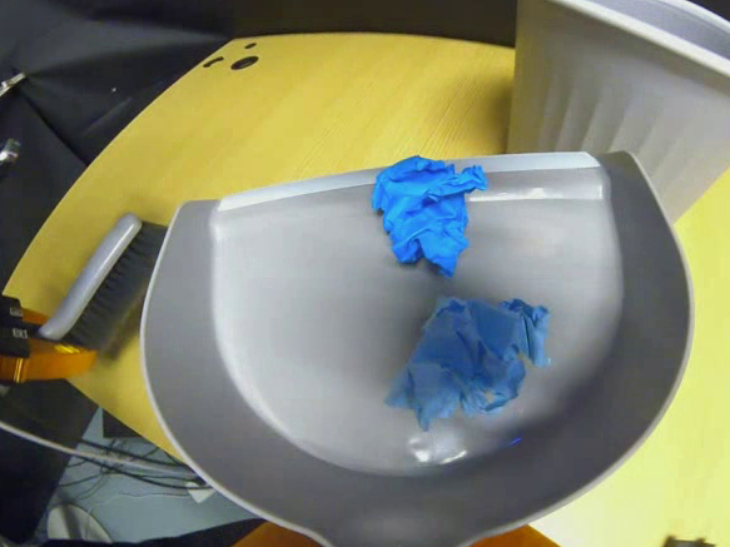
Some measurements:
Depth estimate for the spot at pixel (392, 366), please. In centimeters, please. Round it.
14cm
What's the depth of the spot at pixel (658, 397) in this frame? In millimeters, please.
86mm
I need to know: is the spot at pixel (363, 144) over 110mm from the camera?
yes
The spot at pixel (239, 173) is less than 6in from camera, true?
no
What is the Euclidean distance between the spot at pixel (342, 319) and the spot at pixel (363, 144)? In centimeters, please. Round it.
17cm
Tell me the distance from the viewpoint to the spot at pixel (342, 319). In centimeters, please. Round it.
15cm
